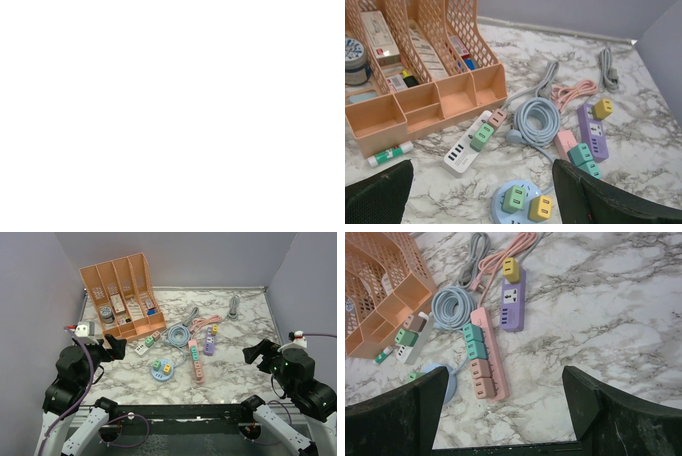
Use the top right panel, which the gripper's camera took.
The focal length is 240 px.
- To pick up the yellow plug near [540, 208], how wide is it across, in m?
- Roughly 0.042 m
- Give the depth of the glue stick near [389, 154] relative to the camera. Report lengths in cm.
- Roughly 44.0 cm
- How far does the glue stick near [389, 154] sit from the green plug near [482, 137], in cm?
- Roughly 17.4 cm
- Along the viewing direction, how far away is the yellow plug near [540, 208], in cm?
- Roughly 42.2 cm
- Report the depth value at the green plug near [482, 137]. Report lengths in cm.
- Roughly 45.2 cm
